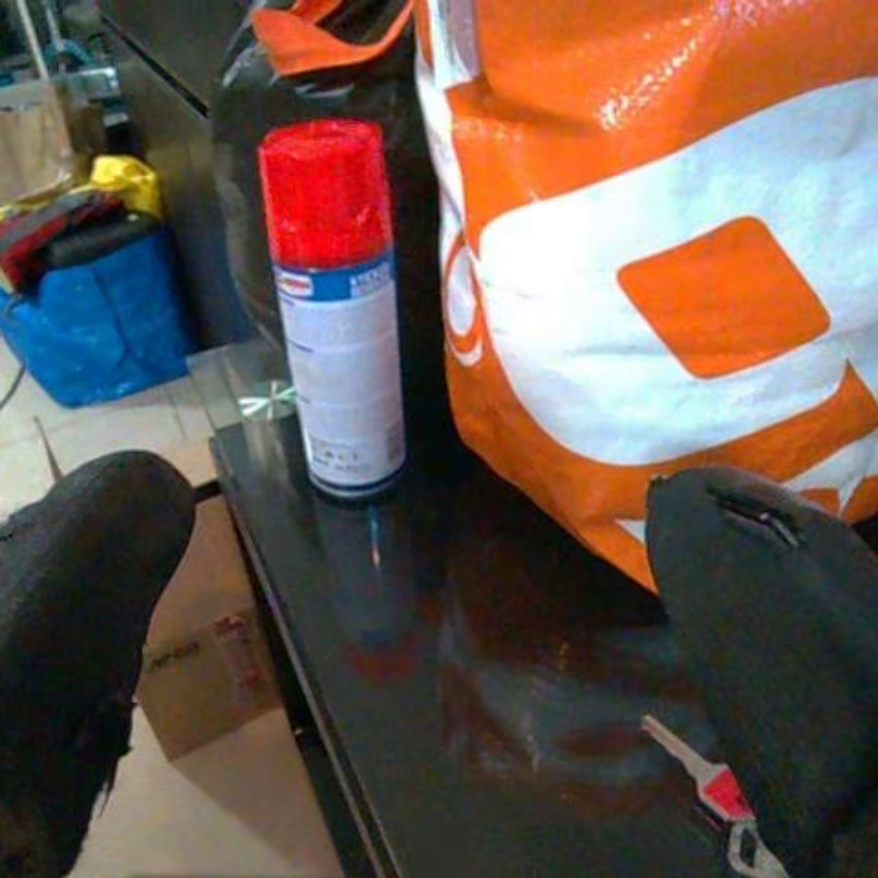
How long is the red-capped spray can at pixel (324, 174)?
20.5 centimetres.
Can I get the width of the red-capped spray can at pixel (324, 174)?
5.8 centimetres.
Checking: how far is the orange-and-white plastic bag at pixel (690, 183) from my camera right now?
25.1 centimetres.
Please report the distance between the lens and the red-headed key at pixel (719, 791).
28.6 centimetres.
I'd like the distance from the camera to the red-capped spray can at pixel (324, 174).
32.7 centimetres.
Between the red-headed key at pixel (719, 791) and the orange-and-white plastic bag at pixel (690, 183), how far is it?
23.0 centimetres.
